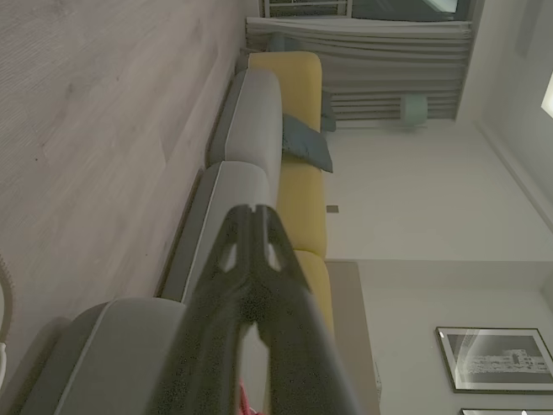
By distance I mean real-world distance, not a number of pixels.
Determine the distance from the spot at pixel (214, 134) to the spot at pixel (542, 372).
Estimated: 2657 millimetres.
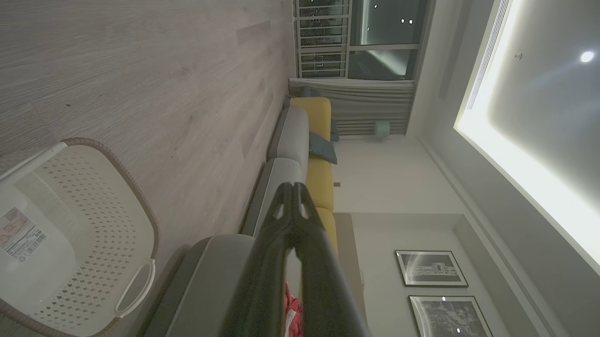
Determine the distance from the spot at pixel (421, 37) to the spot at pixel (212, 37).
Estimated: 4266 millimetres.
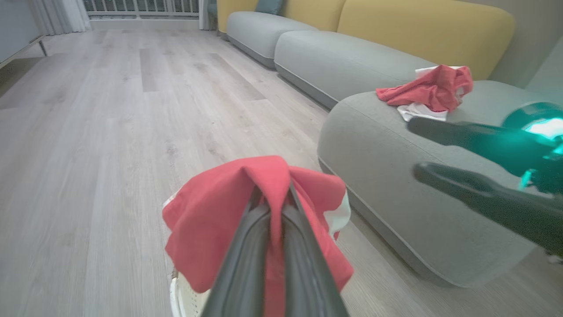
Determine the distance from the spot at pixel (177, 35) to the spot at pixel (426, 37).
Estimated: 2987 millimetres.
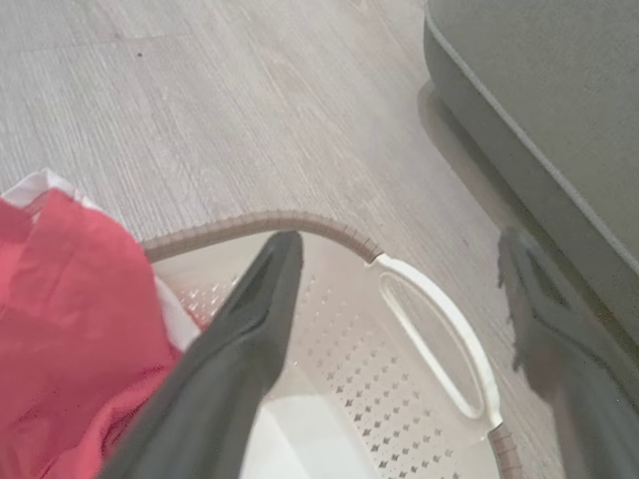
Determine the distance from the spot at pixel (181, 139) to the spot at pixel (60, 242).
Estimated: 289 millimetres.
